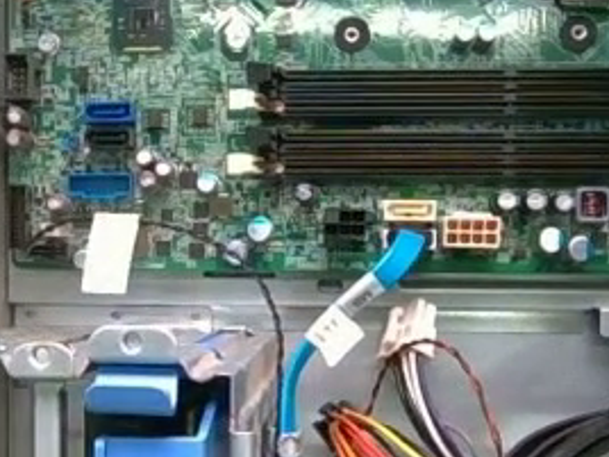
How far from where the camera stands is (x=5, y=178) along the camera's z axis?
1.047ft

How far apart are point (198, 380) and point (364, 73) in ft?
0.538

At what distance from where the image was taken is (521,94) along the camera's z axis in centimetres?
30.6

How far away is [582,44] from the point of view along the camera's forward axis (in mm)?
310

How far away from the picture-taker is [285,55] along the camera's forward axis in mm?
314

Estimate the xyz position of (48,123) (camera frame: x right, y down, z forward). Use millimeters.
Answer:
(-90, -36, 315)

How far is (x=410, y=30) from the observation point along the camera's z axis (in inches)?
12.32

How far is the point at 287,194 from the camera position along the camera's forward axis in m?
0.311

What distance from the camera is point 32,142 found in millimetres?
313

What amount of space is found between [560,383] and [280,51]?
151 mm

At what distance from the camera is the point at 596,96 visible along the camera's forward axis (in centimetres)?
30.5

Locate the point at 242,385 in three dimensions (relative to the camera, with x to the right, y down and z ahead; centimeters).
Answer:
(-1.4, 3.5, 19.6)

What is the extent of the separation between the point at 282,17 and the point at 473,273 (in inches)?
4.29

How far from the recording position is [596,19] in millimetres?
311

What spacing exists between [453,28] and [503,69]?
23 millimetres

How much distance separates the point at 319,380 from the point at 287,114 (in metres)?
0.093

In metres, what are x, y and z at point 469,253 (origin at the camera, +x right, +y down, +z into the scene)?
(0.055, 0.009, 0.308)

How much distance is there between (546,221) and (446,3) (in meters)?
0.081
